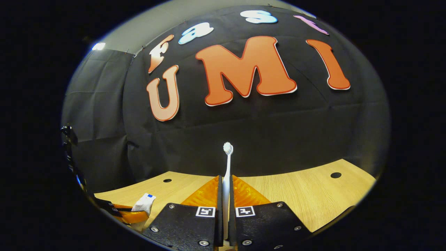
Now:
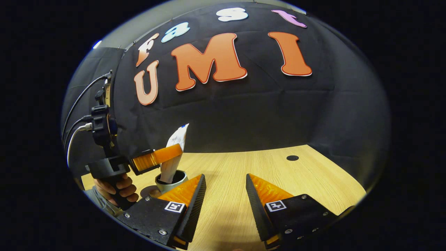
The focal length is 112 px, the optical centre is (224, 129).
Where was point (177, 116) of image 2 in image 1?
[205, 137]
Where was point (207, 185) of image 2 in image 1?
hidden
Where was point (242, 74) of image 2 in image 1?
[292, 87]
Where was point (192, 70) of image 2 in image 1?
[228, 79]
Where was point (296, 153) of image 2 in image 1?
[337, 170]
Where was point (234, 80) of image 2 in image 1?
[283, 94]
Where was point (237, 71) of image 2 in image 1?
[286, 83]
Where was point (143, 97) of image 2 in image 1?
[159, 111]
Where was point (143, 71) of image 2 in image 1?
[157, 79]
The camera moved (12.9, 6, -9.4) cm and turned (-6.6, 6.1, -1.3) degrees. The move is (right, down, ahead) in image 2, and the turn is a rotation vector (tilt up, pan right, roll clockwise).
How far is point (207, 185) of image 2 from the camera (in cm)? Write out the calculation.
In image 1: hidden, so can't triangulate
Depth ~ 28.4 cm
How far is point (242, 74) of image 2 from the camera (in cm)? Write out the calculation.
In image 1: (292, 87)
Lens distortion: too large to triangulate
Depth ~ 41.1 cm
